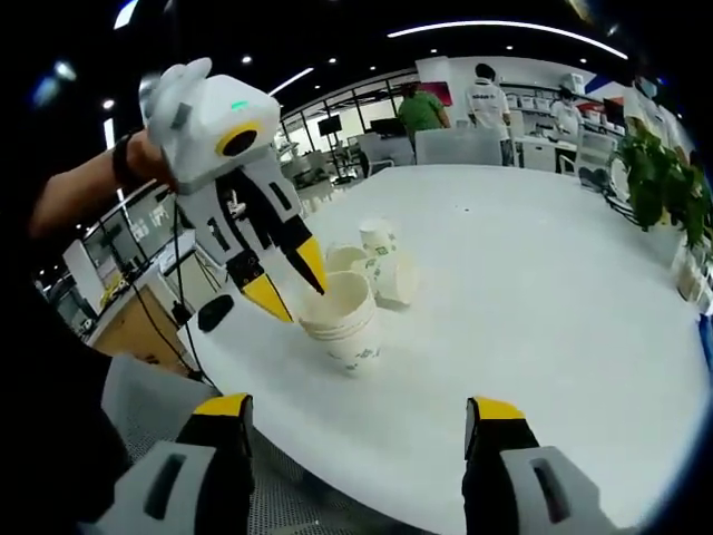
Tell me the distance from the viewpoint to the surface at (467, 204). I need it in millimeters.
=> 556 mm
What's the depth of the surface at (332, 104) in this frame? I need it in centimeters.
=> 447.0 cm
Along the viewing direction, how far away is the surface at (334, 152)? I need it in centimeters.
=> 459.7 cm
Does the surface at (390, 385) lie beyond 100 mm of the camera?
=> yes
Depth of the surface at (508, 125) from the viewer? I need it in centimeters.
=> 149.3 cm
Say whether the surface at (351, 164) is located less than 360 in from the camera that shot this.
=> yes
